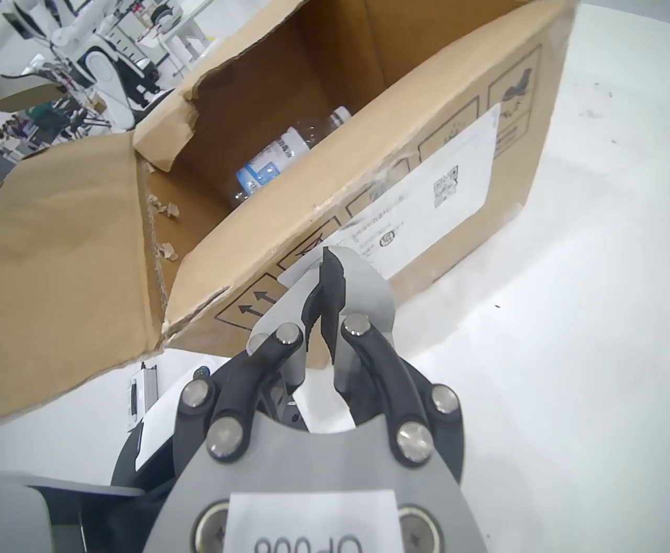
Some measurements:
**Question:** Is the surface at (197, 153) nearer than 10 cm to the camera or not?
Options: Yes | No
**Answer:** No

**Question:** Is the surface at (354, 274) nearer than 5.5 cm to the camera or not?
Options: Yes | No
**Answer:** No

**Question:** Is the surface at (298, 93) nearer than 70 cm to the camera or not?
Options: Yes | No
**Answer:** Yes

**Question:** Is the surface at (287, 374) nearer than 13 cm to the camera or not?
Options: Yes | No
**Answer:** Yes

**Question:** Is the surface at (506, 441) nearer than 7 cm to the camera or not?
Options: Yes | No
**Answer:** No

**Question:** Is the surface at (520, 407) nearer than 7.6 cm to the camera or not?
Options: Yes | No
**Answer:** No

